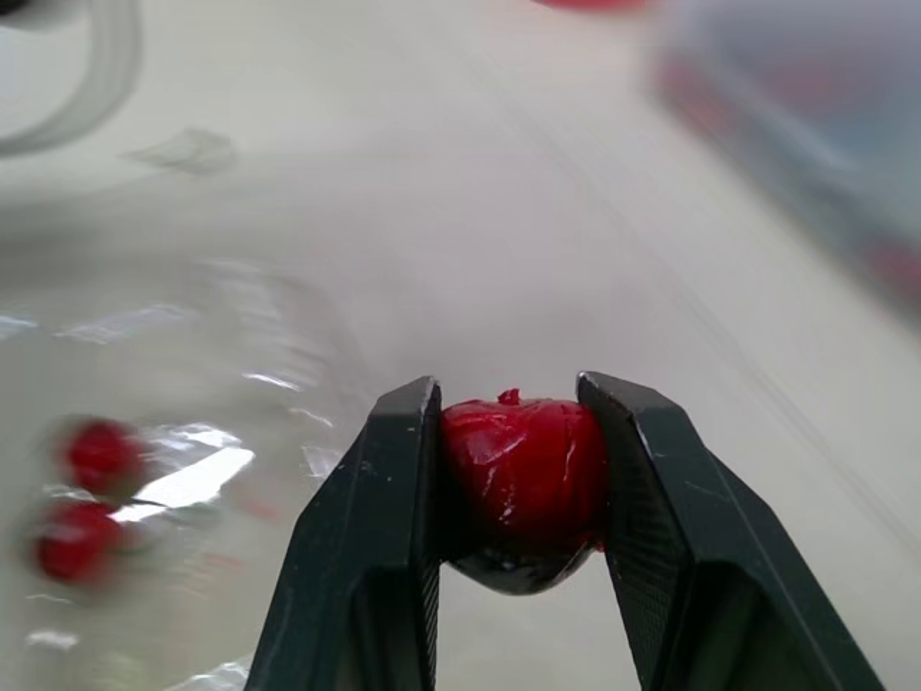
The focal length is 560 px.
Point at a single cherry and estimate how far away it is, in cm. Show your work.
Pixel: (523, 475)
Opposite edges: (524, 400), (524, 593)
Apparent size = 593 - 400 = 193 px
Physical size ≈ 2.8 cm
Depth = focal length × physical size / apparent size = 560 × 2.8 / 193 = 8.1 cm
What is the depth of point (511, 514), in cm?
7.5
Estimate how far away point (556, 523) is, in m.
0.07
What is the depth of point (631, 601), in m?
0.07
